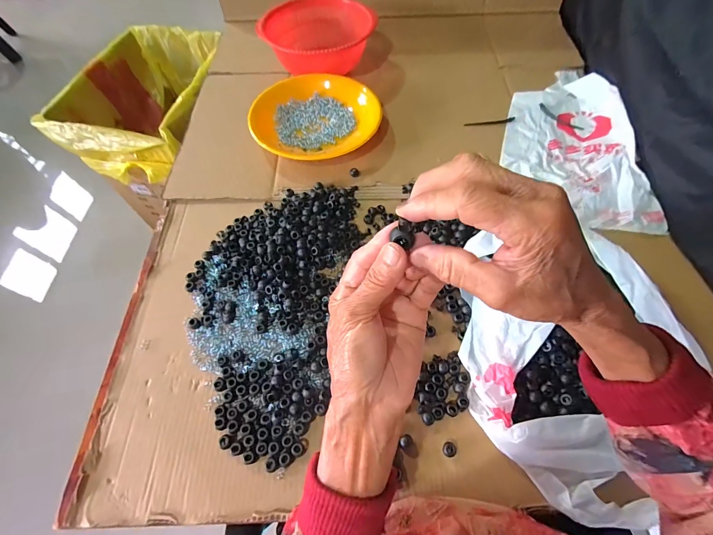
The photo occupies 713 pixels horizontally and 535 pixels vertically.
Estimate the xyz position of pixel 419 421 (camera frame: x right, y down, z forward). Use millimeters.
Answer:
(76, 185, 398)

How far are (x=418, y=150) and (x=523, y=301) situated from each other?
0.506 meters

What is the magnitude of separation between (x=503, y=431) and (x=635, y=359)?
0.210 meters

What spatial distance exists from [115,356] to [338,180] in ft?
1.395

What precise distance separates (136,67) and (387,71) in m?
0.767

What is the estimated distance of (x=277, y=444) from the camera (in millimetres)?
379

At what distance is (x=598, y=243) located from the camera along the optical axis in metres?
0.392

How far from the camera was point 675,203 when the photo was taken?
0.511 metres

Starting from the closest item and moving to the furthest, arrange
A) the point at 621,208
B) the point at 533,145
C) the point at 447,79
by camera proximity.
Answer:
1. the point at 621,208
2. the point at 533,145
3. the point at 447,79

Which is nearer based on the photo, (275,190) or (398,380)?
(398,380)

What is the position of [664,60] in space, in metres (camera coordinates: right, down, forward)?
(0.490, -0.330, 0.527)

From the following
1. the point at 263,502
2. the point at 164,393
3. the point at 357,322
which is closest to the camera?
the point at 357,322

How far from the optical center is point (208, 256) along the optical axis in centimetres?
51.0

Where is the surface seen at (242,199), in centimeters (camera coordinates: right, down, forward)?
(-19.5, -11.6, 57.0)

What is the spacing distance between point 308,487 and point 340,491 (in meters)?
0.029

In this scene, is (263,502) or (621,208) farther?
(621,208)

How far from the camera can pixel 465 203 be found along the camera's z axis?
0.165 meters

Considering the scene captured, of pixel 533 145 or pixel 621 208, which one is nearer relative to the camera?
pixel 621 208

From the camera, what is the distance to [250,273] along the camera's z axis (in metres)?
0.483

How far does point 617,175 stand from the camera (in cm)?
55.8

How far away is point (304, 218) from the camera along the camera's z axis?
0.528m

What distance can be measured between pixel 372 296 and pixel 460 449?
0.284m

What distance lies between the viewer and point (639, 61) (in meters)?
0.562
